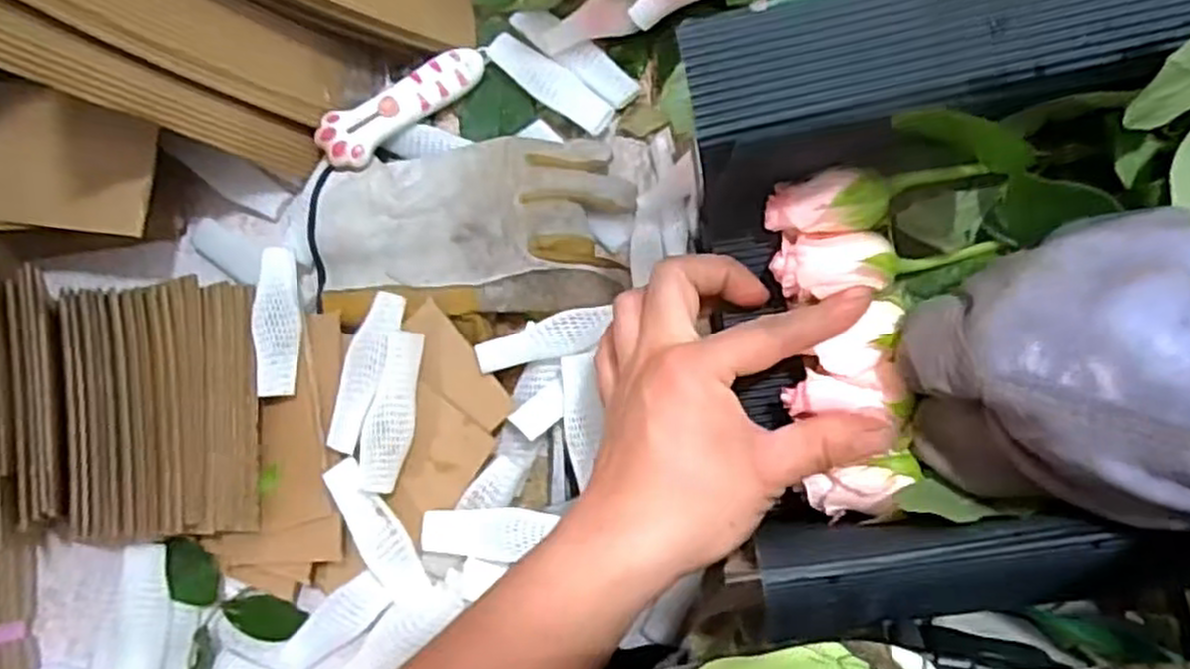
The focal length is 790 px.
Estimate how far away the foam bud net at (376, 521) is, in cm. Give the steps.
Edges: (340, 462), (412, 598)
Real size parallel to the image plane ≈ 8.5 cm
Size in pixels = √((412 − 340)² + (598 − 462)²) = 154 px
Distance from the camera = focal length × real size / size in pixels = 790 × 8.5 / 154 = 43.6 cm
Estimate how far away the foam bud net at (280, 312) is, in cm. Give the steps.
Edges: (277, 246), (277, 398)
Real size parallel to the image plane ≈ 8.8 cm
Size in pixels = 398 − 246 = 152 px
Distance from the camera = focal length × real size / size in pixels = 790 × 8.8 / 152 = 45.7 cm
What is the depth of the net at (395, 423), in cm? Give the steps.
Edges: (413, 332), (372, 492)
Real size parallel to the image plane ≈ 9.2 cm
Size in pixels = √((413 − 372)² + (492 − 332)²) = 165 px
Distance from the camera = focal length × real size / size in pixels = 790 × 9.2 / 165 = 44.0 cm
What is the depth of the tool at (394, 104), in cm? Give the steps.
Edges: (319, 148), (486, 62)
Real size parallel to the image plane ≈ 11.3 cm
Size in pixels = √((486 − 319)² + (148 − 62)²) = 188 px
Distance from the camera = focal length × real size / size in pixels = 790 × 11.3 / 188 = 47.5 cm
